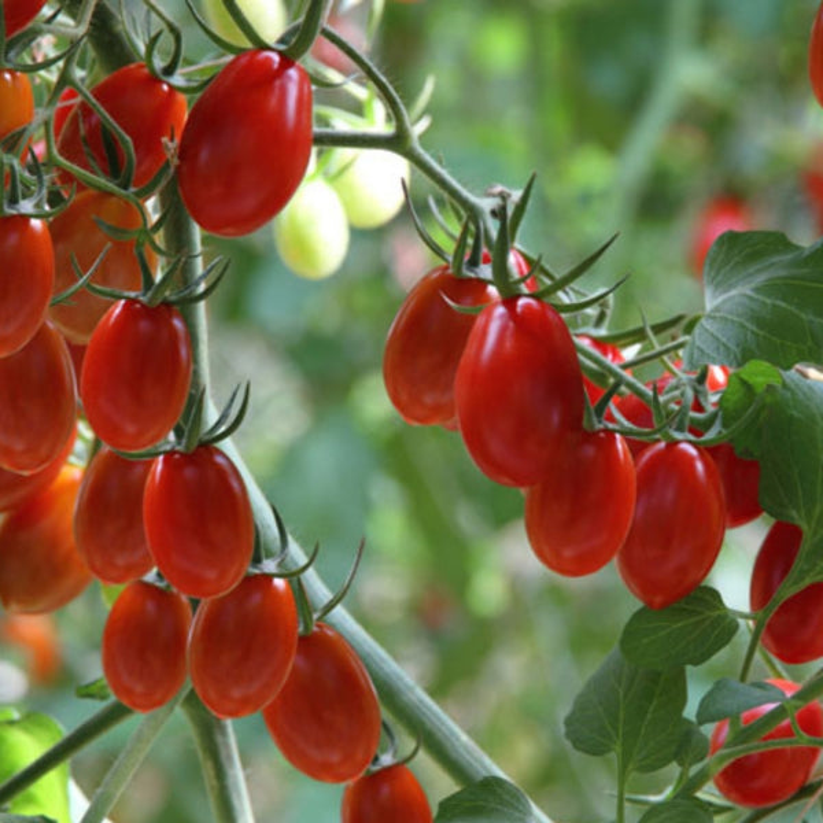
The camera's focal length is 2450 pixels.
Does the unripe green tomato at (313,231) measure less than 4cm from side to side?
(A) No (B) Yes
Answer:
B
The tomato at (246,143): how long?
(A) 3.8cm (B) 18.2cm (C) 1.8cm (D) 8.3cm
Answer:
A
Which is the far one, the tomato at (246,143) or the unripe green tomato at (313,231)?
(A) the unripe green tomato (B) the tomato
Answer:
A
Give me the width of the green leaf at (630,715), please.
(A) 4.3cm (B) 2.7cm
Answer:
B
Give me the range from the camera to the green leaf at (630,715).
(A) 87.3cm (B) 55.6cm
Answer:
B
Quick check: how far is the tomato at (246,143) from the green leaf at (630,715)?
(A) 33.1cm (B) 23.2cm (C) 16.2cm
Answer:
C
I'm about to grab the tomato at (246,143). How wide is it in cm?
Answer:
2.5cm.
